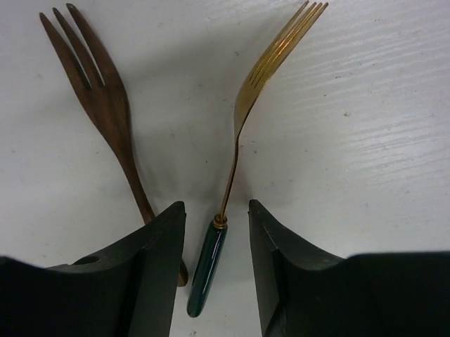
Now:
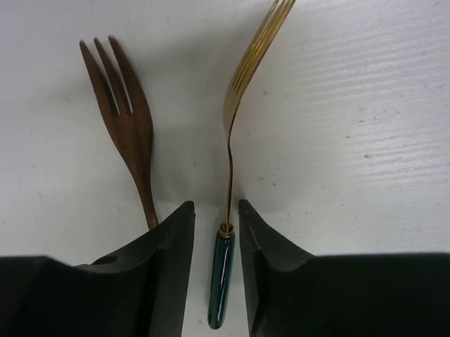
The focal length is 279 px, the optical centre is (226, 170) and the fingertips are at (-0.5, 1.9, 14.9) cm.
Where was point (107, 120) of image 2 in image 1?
[80, 96]
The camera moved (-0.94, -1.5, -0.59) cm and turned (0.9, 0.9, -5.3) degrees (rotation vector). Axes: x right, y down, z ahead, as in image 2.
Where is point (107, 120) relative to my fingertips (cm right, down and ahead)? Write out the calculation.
Same point in image 1: (80, 96)
Lens distortion: small
Without the rotation = (80, 96) rotated by (-0.9, -0.9, 5.3) degrees = (82, 87)
Disparity in y = 87 − 120 = -33 px
Pixels from centre = 87 − 170 = -83 px
Depth = (focal length × move down − pixels from centre × move ahead) ÷ disparity = (279 × (-1.5) − (-83) × (-0.59)) ÷ (-33) = (-418.5 − 48.97) ÷ (-33) = -467.47 ÷ (-33) = 14.2 cm
Right of the camera = (x − centre x) × depth ÷ focal length = (107 − 226) × 14.2 ÷ 279 = -6.1 cm
Down from the camera = (y − centre y) × depth ÷ focal length = (120 − 170) × 14.2 ÷ 279 = -2.5 cm
Offset = (right, down, depth) − fingertips = (-6.1, -2.5, 14.2) − (-0.5, 1.9, 14.9) = (-5.6, -4.4, -0.7) cm
If I closed now, would that point be between the fingertips? no
